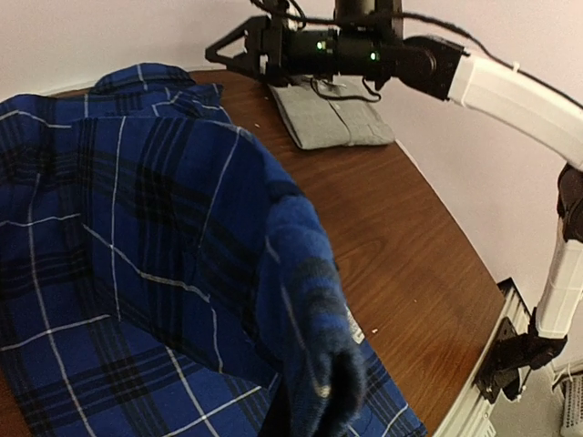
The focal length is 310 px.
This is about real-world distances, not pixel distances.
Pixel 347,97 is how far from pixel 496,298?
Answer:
525 mm
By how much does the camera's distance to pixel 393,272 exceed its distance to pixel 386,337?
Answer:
63 mm
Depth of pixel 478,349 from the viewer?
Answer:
451 mm
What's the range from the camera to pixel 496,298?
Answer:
547 mm
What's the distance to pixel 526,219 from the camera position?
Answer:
535 mm
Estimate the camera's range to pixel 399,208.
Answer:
528 mm
